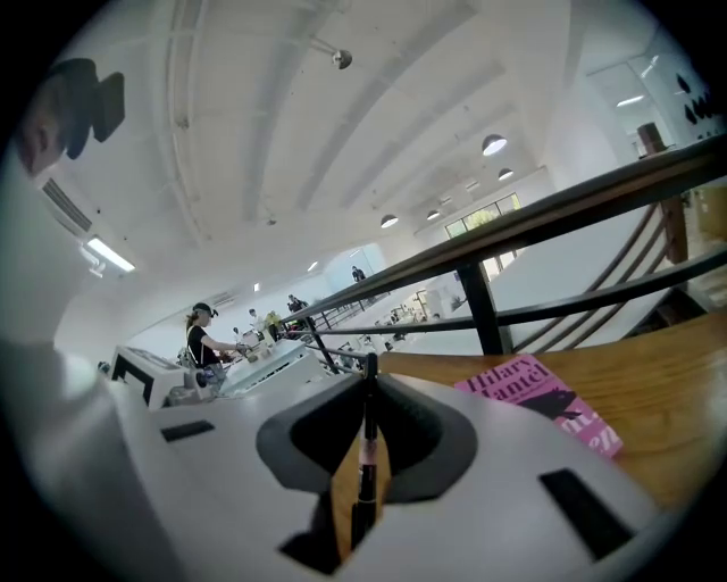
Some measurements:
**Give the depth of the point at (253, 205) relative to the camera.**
It's 3.065 metres away.

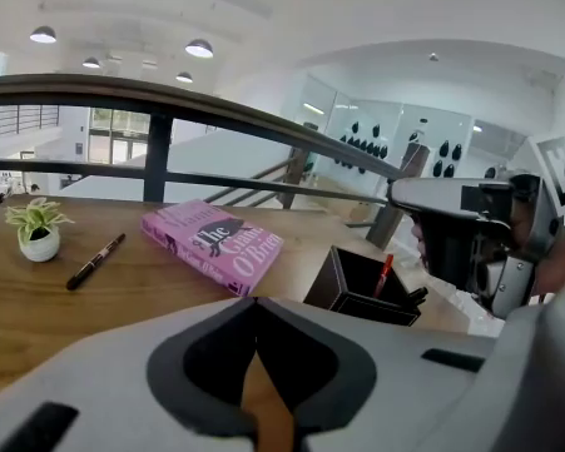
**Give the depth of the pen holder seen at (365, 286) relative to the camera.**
It's 0.239 metres away.

